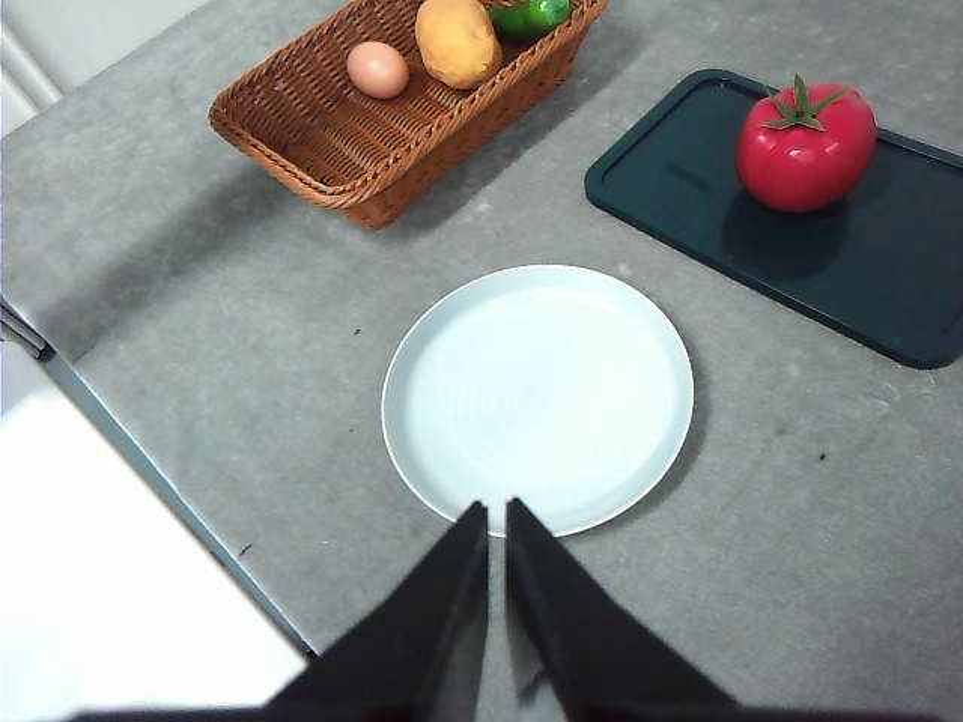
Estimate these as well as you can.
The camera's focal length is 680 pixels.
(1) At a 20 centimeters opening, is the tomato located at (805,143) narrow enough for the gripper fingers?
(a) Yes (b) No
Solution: (a)
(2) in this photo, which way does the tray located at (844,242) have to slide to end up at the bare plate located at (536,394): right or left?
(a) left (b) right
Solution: (a)
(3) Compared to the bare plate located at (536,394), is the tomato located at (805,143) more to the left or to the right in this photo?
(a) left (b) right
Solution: (b)
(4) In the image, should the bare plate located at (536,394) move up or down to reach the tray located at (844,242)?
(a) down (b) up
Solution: (b)
